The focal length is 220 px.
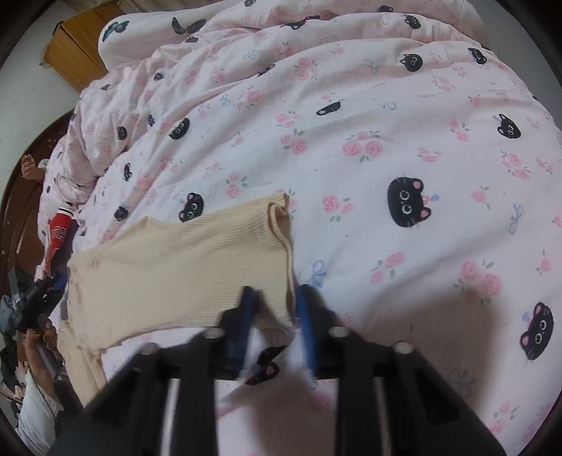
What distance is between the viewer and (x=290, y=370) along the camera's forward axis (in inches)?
3.81

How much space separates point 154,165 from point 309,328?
0.902 ft

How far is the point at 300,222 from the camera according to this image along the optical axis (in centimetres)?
13.7

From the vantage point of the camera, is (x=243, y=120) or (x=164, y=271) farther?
(x=243, y=120)

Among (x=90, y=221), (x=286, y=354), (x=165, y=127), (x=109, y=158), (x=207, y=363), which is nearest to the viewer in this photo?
(x=207, y=363)

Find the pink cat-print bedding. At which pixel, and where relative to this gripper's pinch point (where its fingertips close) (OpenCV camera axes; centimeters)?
(386,147), offset (7.7, -9.9, -0.1)

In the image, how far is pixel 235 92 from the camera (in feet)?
0.679

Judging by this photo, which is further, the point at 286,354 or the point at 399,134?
the point at 399,134

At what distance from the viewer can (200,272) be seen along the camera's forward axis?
0.530 feet

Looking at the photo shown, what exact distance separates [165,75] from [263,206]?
0.379 metres

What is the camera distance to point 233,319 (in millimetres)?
94

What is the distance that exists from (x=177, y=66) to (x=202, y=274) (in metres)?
0.326

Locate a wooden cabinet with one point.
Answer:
(77,49)

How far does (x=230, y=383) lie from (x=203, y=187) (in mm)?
164

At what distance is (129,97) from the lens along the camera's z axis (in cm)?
28.4

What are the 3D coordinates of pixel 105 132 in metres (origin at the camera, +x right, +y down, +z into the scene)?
(-0.358, -0.219, 0.312)

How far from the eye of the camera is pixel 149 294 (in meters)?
0.171

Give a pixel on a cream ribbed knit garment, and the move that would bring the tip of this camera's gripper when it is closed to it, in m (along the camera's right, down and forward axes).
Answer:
(183,267), offset (-0.079, -0.011, 0.042)

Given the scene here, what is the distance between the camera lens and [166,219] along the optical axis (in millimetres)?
205

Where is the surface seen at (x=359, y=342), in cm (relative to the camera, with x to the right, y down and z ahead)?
(3.3, 4.2, 7.3)
